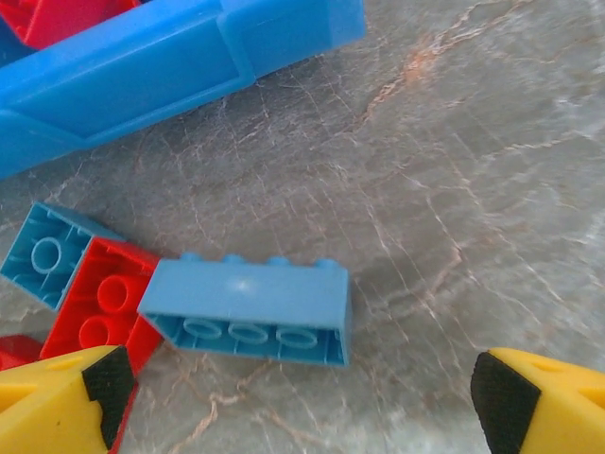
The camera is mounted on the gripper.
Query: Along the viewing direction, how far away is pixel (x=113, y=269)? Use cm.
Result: 14.4 centimetres
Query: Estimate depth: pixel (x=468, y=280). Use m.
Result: 0.129 metres
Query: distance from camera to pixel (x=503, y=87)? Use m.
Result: 0.136 metres
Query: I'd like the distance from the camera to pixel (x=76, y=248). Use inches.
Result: 5.7 inches
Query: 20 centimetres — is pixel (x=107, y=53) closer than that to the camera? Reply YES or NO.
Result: YES
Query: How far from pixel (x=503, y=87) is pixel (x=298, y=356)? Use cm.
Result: 12.2 centimetres
